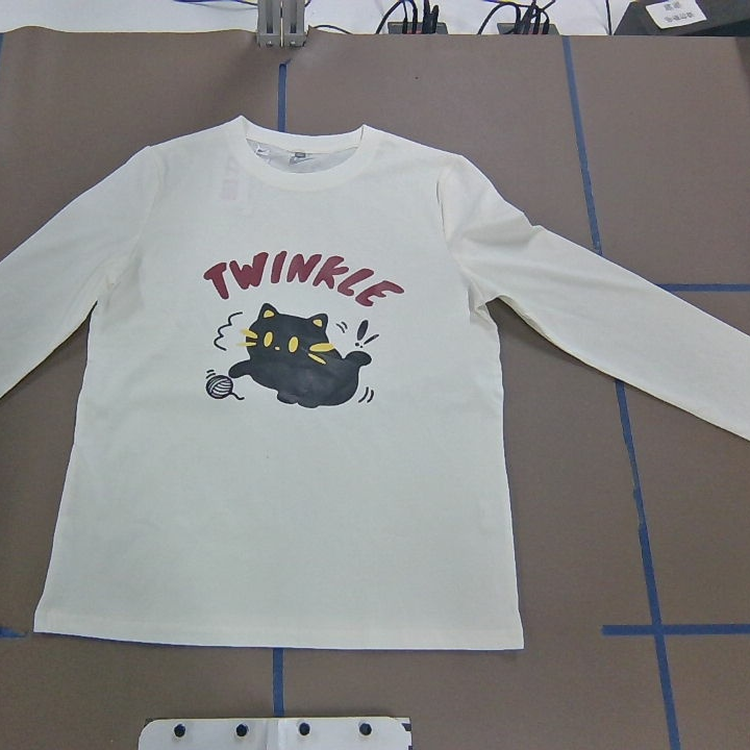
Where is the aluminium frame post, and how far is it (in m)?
(280, 23), 0.991 m
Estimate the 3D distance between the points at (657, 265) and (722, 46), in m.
0.38
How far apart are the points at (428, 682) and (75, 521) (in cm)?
40.8
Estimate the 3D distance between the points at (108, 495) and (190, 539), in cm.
10.3
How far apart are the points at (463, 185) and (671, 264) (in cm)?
27.9
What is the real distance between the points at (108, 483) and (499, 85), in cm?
75.0
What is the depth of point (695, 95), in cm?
101.6
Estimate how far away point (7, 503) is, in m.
0.80
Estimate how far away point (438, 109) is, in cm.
99.6
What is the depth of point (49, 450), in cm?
82.2
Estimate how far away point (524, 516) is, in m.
0.80
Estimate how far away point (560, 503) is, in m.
0.81
